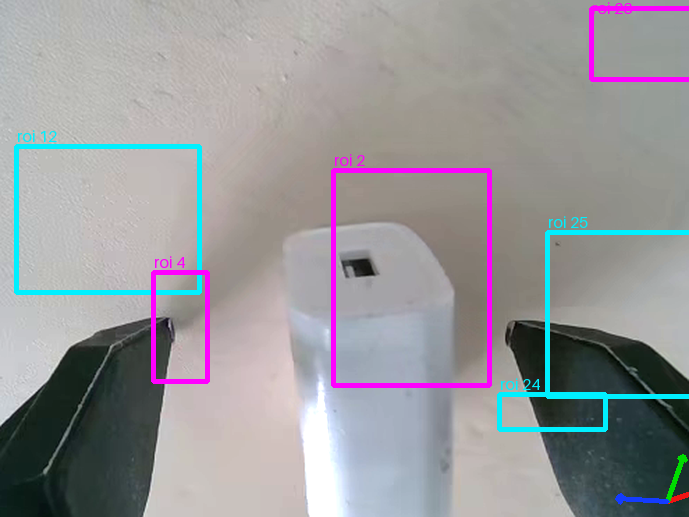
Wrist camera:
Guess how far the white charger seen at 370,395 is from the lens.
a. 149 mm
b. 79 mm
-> b
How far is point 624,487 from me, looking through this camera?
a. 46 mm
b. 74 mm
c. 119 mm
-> b
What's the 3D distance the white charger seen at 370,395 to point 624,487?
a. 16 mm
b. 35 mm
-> b
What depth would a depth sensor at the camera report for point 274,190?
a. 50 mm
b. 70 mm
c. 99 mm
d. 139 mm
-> c
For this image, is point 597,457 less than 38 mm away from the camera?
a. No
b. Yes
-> a
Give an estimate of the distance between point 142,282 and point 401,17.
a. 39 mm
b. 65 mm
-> b
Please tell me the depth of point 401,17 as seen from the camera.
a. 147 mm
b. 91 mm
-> b
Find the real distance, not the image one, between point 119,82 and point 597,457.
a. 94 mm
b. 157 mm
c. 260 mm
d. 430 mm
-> a
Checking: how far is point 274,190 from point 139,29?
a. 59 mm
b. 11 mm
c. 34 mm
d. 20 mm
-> c
